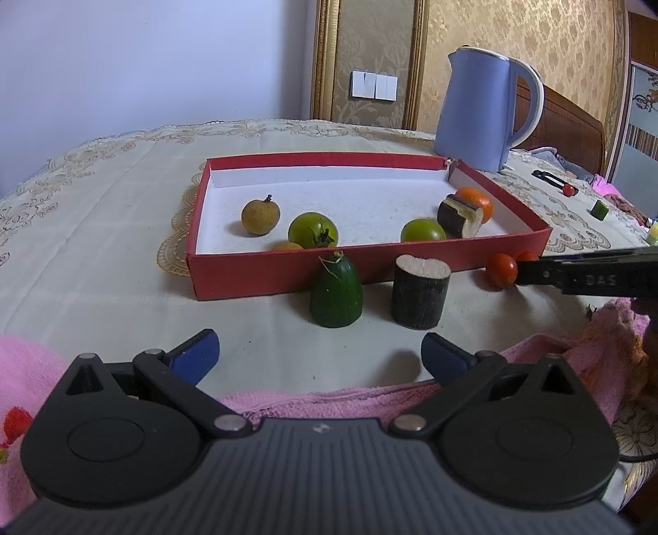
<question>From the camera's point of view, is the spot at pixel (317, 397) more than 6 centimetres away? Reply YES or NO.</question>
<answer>YES.</answer>
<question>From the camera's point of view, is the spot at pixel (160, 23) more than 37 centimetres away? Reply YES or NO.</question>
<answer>YES.</answer>
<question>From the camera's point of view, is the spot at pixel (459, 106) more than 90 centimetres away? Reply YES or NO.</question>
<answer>NO.</answer>
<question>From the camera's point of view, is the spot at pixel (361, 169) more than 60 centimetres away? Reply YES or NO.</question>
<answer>NO.</answer>
